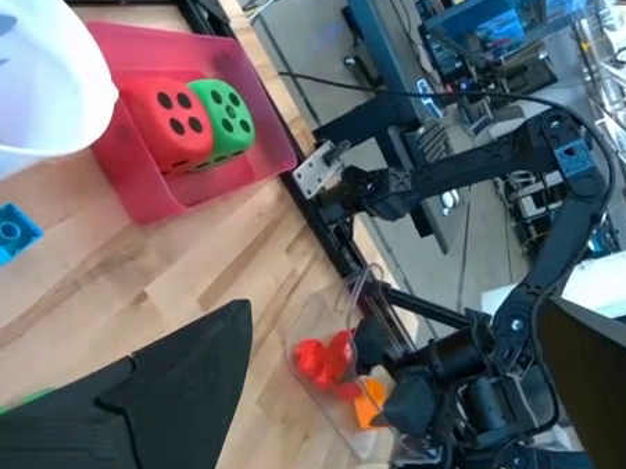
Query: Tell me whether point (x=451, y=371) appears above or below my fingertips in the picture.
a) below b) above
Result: a
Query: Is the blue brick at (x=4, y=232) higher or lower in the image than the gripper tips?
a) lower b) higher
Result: b
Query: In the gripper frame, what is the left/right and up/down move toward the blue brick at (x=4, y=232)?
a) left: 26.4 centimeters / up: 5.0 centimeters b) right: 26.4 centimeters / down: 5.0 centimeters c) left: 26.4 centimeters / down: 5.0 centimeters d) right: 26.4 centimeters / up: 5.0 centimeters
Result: c
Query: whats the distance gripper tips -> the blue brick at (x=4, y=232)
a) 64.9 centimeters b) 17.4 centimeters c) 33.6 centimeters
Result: c
